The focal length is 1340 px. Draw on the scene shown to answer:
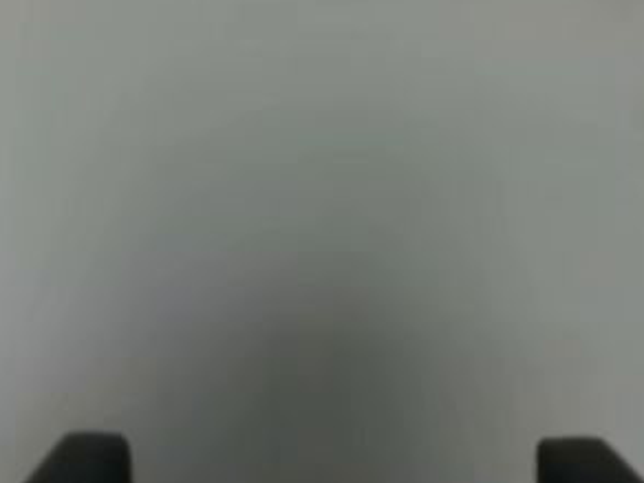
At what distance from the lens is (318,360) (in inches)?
13.77

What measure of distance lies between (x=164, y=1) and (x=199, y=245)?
0.079m

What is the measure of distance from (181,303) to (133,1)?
3.76 inches

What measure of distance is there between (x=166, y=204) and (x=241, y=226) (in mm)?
21

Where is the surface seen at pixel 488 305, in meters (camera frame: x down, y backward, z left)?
(0.017, -0.361, -0.044)

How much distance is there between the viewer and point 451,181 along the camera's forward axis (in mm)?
376

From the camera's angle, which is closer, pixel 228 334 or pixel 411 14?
pixel 228 334

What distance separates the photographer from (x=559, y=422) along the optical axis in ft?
1.148

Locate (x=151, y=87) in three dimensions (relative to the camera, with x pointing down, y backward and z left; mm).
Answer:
(-44, -377, 48)

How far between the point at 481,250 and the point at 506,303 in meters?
0.016

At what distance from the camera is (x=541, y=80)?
1.288 feet

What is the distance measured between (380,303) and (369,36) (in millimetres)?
84

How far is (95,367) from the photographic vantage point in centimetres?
34.2

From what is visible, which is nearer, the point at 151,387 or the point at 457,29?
the point at 151,387

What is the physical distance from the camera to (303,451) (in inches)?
13.36

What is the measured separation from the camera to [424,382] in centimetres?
35.0

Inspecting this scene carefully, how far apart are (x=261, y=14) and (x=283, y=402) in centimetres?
11.8

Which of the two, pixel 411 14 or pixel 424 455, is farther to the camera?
pixel 411 14

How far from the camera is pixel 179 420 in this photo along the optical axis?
339 mm

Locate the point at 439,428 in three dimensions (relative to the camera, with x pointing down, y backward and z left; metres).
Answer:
(0.047, -0.346, -0.030)

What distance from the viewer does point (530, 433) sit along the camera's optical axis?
348 millimetres
